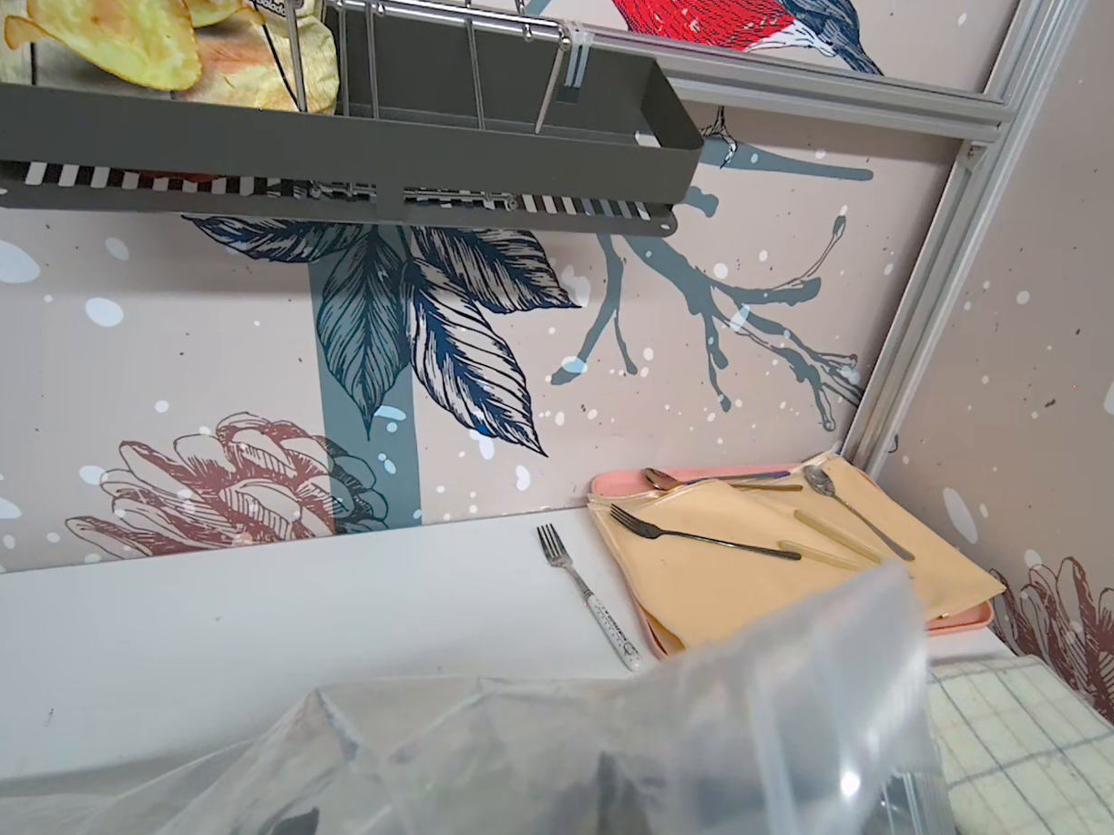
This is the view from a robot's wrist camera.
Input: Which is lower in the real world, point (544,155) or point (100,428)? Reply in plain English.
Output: The one that's lower is point (100,428).
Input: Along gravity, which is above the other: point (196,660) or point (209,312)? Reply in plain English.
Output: Of point (196,660) and point (209,312), point (209,312) is higher.
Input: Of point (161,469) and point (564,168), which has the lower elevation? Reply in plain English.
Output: The one that's lower is point (161,469).
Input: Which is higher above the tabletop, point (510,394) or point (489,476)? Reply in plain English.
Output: Of point (510,394) and point (489,476), point (510,394) is higher.
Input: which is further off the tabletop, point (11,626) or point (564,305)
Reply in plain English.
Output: The one that's higher is point (564,305).
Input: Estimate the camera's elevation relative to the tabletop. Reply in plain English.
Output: The camera is 41.6 centimeters above the tabletop.
